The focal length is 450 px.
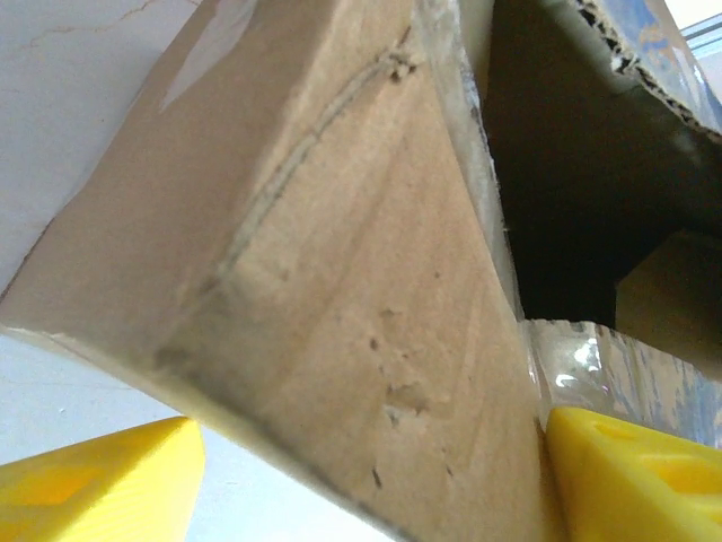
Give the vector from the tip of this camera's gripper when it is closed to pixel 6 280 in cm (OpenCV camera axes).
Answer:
(-12.2, -3.1, 5.5)

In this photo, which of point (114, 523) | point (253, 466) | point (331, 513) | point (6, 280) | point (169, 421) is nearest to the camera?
point (114, 523)

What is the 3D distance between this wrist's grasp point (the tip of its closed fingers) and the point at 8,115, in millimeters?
164

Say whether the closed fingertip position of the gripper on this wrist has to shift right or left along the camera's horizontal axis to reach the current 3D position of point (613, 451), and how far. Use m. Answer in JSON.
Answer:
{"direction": "right", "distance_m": 0.039}

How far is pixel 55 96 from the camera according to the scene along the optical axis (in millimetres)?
163

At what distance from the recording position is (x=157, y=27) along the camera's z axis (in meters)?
0.192

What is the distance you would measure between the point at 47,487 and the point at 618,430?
9.7cm

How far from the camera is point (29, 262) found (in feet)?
0.494

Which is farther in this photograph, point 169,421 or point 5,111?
point 5,111

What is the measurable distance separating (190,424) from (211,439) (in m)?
0.112

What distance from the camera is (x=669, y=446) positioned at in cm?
7.3

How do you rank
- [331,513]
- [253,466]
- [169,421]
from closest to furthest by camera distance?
[169,421] < [253,466] < [331,513]

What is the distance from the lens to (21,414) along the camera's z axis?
147 mm

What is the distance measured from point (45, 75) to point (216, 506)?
18.3cm

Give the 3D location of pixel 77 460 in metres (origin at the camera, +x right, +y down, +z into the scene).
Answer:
(-0.047, 0.031, 0.072)

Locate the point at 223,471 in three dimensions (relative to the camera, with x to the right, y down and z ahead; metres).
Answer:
(-0.060, 0.087, 0.192)

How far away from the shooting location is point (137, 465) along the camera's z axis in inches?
2.78

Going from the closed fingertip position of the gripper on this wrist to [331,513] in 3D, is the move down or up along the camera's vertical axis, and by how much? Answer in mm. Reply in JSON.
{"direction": "down", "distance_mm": 90}

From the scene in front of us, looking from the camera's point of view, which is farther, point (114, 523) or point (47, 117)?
point (47, 117)

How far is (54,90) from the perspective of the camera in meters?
0.163

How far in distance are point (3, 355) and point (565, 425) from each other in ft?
0.555

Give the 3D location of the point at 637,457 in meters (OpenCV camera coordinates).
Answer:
(0.044, 0.030, 0.069)

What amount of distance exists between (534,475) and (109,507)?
0.071 meters

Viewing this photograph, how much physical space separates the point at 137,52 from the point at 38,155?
6.1cm

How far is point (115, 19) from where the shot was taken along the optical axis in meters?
0.180

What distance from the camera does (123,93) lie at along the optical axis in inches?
7.08

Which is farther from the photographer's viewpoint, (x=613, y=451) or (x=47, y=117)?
(x=47, y=117)
